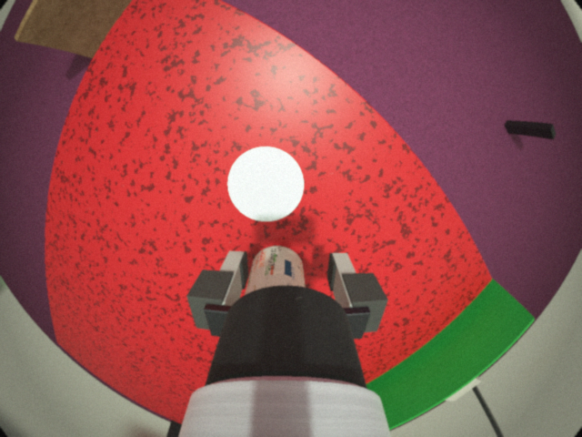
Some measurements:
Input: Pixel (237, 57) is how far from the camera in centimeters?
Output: about 20.1 centimeters
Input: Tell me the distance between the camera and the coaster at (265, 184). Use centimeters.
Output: about 24.8 centimeters
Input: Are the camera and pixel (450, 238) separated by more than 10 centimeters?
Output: yes
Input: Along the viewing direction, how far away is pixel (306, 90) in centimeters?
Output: about 21.7 centimeters
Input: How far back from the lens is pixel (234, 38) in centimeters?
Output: about 19.1 centimeters
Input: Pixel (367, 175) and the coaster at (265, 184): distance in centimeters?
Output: about 12.0 centimeters
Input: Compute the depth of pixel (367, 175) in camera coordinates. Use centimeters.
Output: about 25.0 centimeters
